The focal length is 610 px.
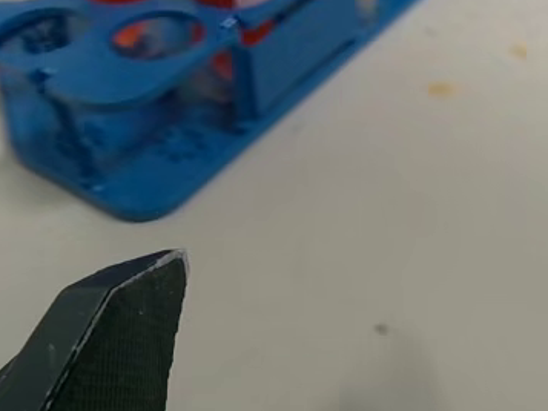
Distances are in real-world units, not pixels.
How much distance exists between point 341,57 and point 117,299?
0.620ft

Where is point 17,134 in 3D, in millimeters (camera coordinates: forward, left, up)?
(220, 88, 25)

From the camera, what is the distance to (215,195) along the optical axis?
20.1 cm

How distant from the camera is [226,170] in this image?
0.210m

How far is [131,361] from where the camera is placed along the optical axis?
0.080 metres

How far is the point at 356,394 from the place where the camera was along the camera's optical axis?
144 millimetres

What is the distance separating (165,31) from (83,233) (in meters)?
0.069

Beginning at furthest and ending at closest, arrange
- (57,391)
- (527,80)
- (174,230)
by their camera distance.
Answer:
(527,80)
(174,230)
(57,391)

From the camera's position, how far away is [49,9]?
0.209 meters

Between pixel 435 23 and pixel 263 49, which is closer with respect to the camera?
pixel 263 49

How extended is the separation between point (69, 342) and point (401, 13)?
0.242 metres

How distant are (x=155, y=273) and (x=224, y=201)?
109mm

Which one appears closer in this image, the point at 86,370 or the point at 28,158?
the point at 86,370

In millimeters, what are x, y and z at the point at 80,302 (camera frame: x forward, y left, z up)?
(76, 23, -12)

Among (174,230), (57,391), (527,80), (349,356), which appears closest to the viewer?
(57,391)

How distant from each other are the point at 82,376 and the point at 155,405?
24 mm

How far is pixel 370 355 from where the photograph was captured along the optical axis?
0.152m

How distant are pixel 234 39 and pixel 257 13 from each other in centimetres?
1.2

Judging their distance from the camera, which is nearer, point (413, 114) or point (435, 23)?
point (413, 114)

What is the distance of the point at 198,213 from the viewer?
196mm

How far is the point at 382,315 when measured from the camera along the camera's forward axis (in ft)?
0.525

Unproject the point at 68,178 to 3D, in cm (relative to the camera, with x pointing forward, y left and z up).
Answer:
(20.5, 6.6, 0.9)

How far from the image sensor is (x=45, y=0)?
0.212 meters
